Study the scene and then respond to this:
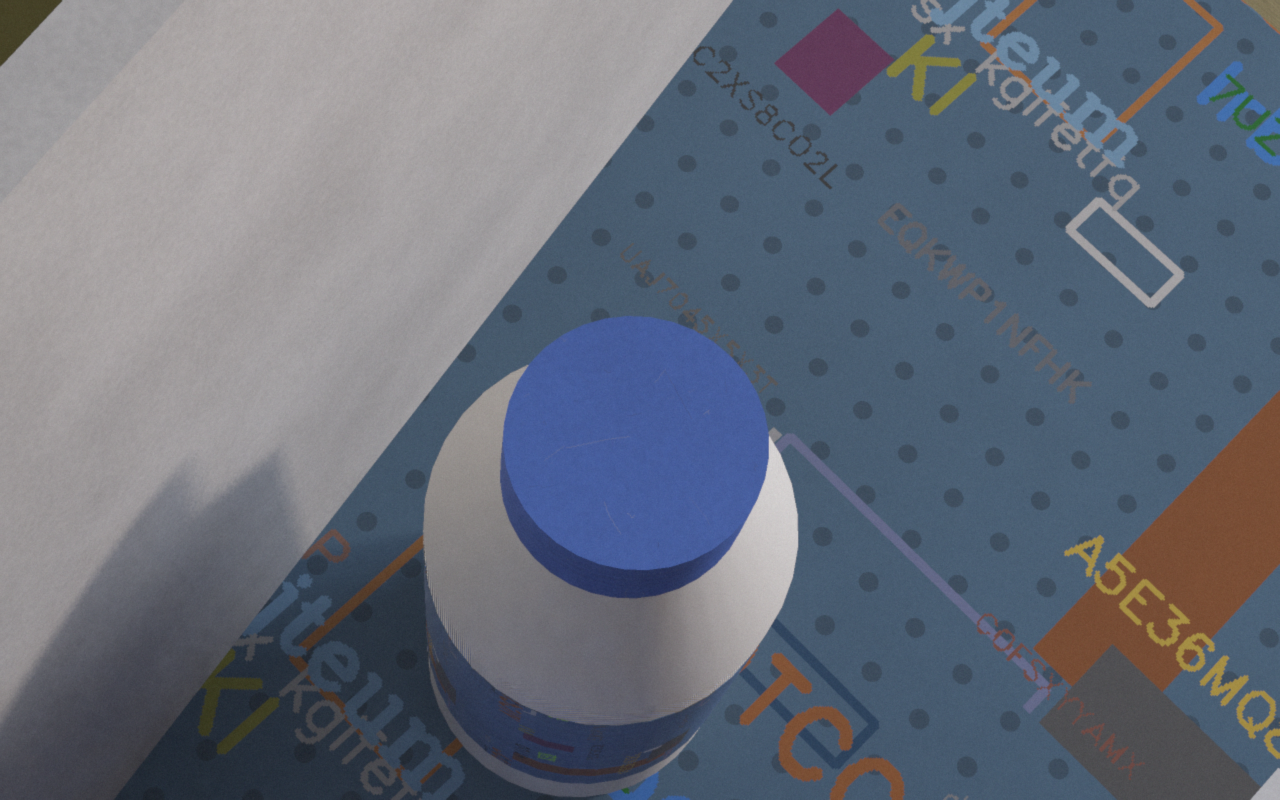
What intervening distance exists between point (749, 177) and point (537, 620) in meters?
0.141

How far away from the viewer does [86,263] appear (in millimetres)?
175

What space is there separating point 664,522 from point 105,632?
0.081 meters

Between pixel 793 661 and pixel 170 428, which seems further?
pixel 793 661

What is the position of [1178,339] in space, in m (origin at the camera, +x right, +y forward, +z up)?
(0.097, 0.348, 0.011)

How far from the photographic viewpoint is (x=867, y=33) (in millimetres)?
364

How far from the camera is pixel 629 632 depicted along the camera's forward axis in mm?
229

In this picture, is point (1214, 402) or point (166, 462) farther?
point (1214, 402)

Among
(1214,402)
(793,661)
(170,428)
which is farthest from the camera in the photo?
(1214,402)

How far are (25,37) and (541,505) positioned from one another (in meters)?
0.101

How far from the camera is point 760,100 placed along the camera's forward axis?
1.170ft

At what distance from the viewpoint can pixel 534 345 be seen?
0.336 meters

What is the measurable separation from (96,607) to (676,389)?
7.9 cm

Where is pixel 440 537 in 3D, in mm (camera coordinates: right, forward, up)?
(-25, 241, -17)

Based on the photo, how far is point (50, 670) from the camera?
0.775 ft

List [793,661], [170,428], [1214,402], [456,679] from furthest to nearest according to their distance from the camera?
[1214,402] > [793,661] > [456,679] > [170,428]

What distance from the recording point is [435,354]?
0.319m

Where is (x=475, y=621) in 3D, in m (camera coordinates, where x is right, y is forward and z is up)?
(-0.020, 0.238, -0.027)

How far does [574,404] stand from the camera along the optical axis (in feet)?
0.710

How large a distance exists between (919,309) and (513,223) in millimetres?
79

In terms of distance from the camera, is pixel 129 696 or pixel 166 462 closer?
pixel 166 462

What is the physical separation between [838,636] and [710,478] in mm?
116

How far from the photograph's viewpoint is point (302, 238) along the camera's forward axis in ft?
0.736
